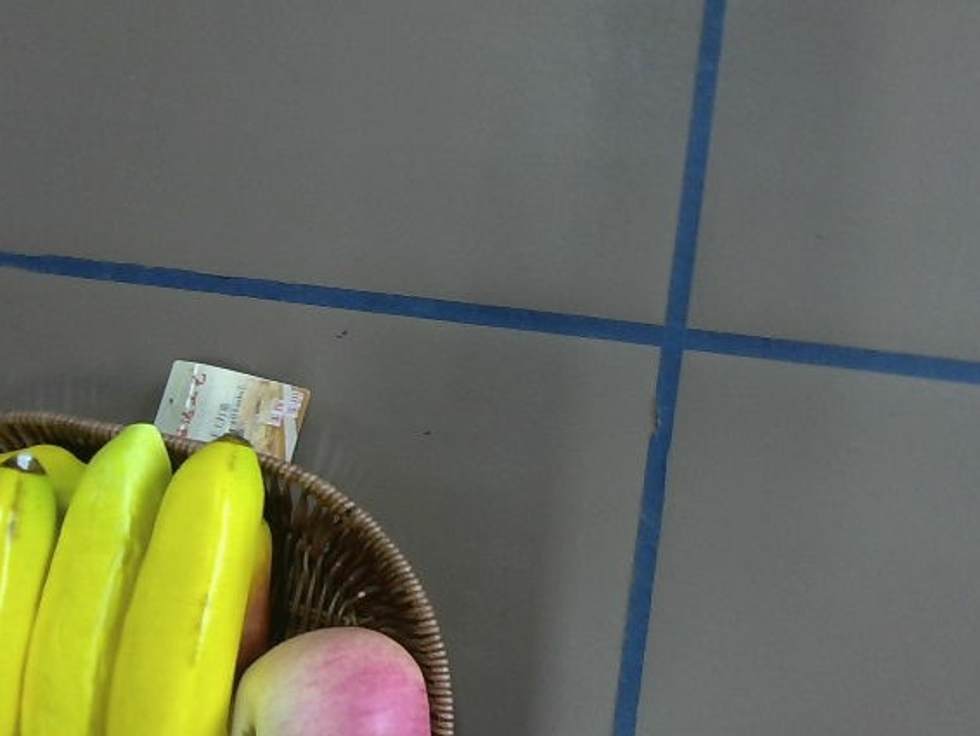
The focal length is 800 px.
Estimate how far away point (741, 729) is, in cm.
36.0
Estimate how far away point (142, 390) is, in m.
0.409
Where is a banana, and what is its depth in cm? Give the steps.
Location: (182, 624)
Opposite edges: (126, 622), (239, 634)
Size in pixels = √((239 - 126)² + (634 - 622)²) = 114 px
Actual size ≈ 4.1 cm
Distance from the camera = focal length × actual size / size in pixels = 800 × 4.1 / 114 = 28.8 cm
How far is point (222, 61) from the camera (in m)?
0.420
